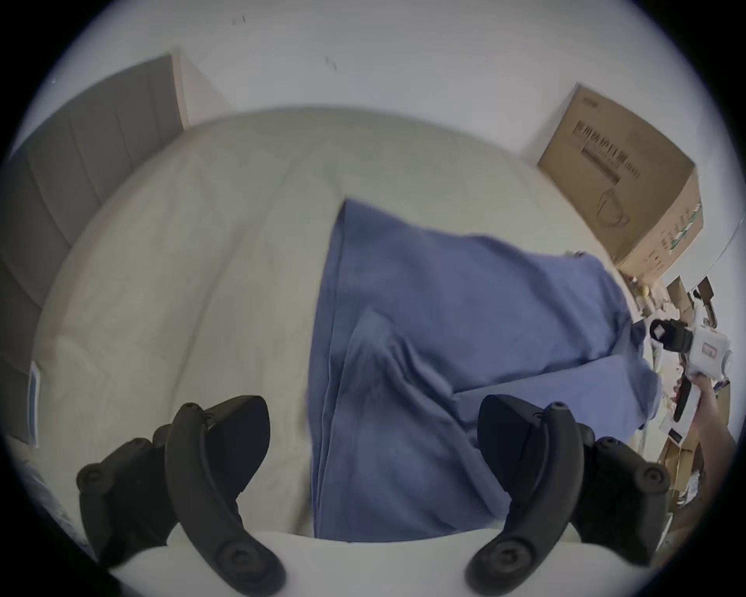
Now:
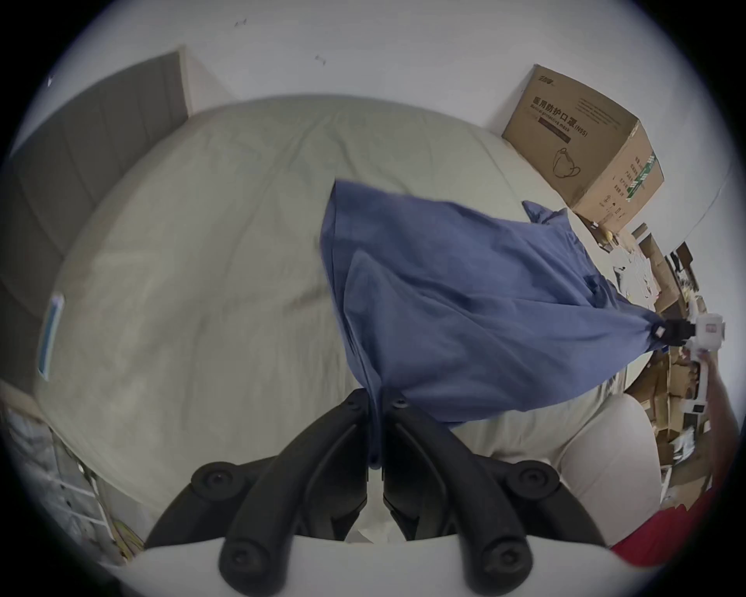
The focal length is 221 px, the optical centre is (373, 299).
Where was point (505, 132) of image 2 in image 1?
[541, 161]
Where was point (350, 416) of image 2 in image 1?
on the gripper
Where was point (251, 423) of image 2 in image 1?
out of view
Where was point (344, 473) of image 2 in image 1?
on the gripper
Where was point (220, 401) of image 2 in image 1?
out of view
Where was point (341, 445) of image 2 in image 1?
on the gripper
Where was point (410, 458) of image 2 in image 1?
on the gripper
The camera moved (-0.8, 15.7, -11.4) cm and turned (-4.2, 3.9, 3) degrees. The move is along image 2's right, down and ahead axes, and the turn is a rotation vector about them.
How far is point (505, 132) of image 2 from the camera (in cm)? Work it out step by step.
Match in image 1: (541, 161)
Lens distortion: too large to triangulate
Estimated depth ≈ 78.9 cm
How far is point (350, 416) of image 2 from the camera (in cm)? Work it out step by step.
Match in image 1: it moves with the camera, so can't triangulate
Estimated depth ≈ 8.1 cm
